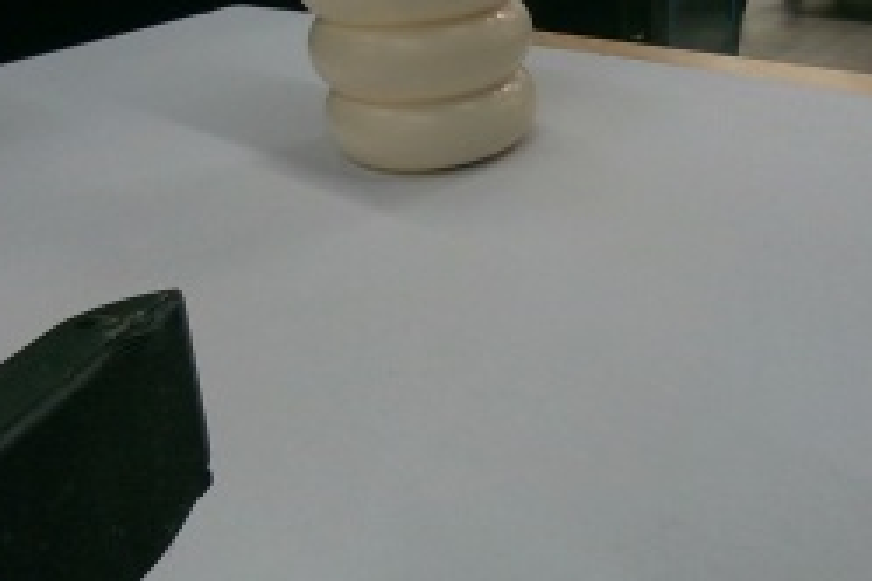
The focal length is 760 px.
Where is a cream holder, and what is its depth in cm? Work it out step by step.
Location: (418, 33)
Endpoints: (313, 60), (531, 25)
Size in pixels = sqrt((531 - 313)**2 + (60 - 25)**2) = 221 px
True size ~ 9.7 cm
Depth = focal length * true size / size in pixels = 760 * 9.7 / 221 = 33.4 cm
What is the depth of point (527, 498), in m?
0.184
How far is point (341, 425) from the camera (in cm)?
21.1
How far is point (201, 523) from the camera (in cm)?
18.5
